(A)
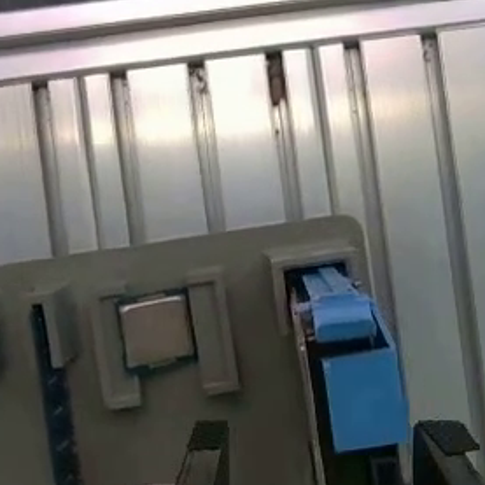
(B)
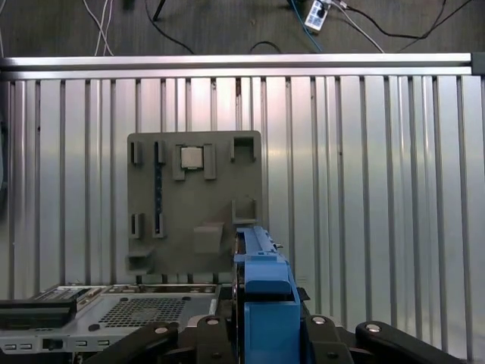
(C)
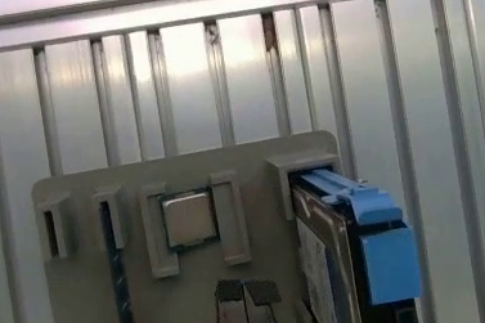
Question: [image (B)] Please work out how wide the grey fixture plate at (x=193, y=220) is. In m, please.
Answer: 0.208

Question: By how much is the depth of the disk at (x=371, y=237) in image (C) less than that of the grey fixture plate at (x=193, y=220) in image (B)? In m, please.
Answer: 0.269

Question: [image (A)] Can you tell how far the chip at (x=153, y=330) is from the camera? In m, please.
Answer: 0.332

